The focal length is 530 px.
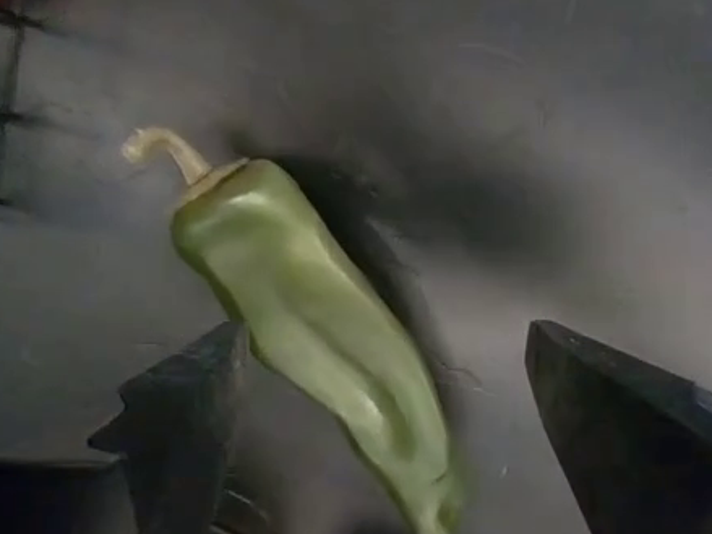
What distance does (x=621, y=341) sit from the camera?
16.9 centimetres

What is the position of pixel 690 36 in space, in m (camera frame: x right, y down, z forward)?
(0.092, -0.064, 0.145)

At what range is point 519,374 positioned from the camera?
0.17 metres

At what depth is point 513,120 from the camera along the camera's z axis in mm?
153

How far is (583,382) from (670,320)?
10.1 centimetres

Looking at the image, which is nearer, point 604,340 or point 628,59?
point 628,59

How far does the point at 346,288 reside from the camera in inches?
5.34

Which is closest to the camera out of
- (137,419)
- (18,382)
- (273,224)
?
(137,419)

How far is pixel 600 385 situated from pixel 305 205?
8.0 cm

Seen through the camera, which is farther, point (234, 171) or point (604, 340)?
point (604, 340)

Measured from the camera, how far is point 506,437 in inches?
7.04

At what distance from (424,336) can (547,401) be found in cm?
7.4

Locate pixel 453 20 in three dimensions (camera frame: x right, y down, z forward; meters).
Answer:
(0.027, -0.070, 0.148)

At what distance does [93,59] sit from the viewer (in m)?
0.16

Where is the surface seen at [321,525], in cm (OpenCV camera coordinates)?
(-1.2, 9.4, 19.4)

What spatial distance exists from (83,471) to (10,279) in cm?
15.8

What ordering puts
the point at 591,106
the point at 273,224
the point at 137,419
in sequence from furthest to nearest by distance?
the point at 591,106 > the point at 273,224 > the point at 137,419

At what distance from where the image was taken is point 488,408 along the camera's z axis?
177mm

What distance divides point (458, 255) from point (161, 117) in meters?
0.10

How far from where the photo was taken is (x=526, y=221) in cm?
16.0

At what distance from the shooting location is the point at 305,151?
6.30 inches

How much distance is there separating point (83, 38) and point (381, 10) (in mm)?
90
